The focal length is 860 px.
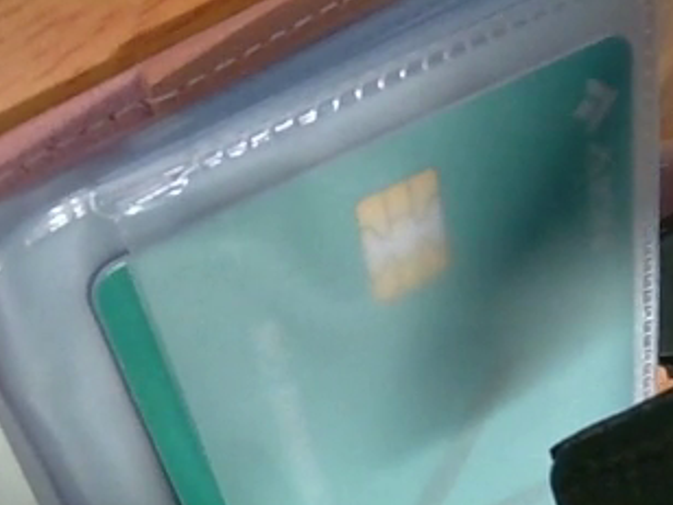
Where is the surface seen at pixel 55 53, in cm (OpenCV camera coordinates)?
(-2.2, -1.5, 6.6)

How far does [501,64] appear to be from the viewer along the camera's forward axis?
79 mm

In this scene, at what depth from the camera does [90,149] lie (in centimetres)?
6.8

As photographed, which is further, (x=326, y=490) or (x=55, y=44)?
(x=326, y=490)

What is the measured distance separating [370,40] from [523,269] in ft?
0.09

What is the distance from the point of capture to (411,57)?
74 mm

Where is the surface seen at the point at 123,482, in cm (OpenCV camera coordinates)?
(-1.9, 2.0, 7.3)

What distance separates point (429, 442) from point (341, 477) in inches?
0.42

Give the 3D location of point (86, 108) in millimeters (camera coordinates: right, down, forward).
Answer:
(-20, -11, 68)

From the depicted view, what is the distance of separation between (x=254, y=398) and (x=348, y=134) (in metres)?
0.03

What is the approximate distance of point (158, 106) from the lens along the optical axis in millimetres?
70

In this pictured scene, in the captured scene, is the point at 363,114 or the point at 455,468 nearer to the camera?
the point at 363,114

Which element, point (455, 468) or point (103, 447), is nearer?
point (103, 447)

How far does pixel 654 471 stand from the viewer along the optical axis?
0.07 metres

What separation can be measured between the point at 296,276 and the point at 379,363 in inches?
0.58

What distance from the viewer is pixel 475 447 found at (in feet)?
0.32

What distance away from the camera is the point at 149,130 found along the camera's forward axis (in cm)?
6.9

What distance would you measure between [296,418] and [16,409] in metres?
0.03

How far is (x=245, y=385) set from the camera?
0.08 m

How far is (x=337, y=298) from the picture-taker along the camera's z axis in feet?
0.26
